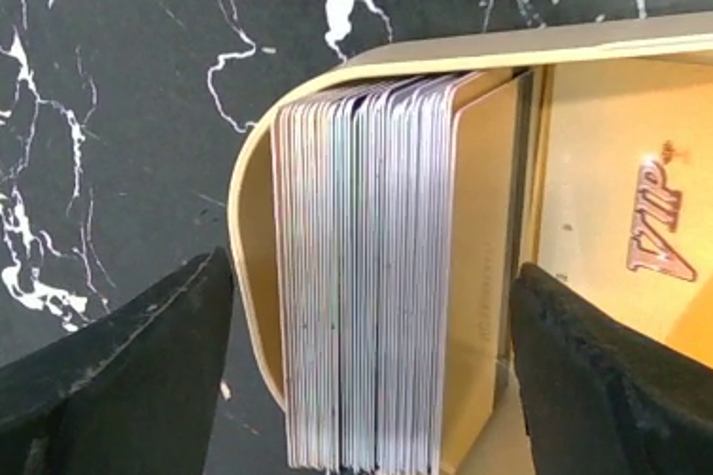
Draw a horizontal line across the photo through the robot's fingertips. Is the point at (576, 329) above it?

No

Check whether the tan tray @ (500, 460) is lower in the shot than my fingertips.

Yes

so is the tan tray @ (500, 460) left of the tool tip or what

No

